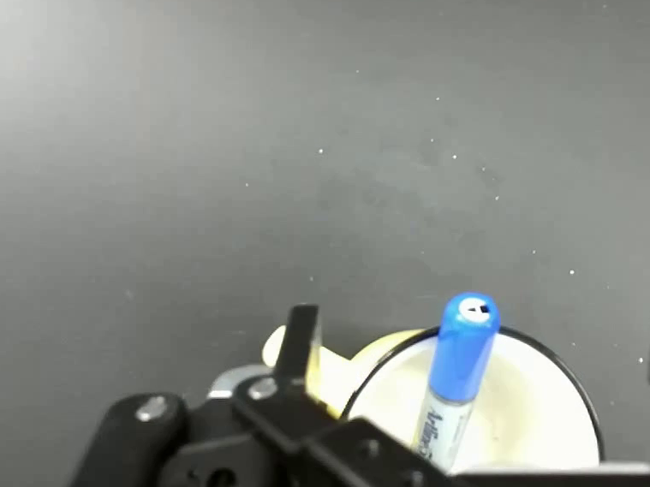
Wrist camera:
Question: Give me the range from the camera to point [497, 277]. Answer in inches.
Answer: ~11.7 in

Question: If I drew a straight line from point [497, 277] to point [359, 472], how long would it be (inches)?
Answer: ~8.9 in

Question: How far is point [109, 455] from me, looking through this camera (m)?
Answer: ~0.099 m

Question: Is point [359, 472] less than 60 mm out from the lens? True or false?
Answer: false

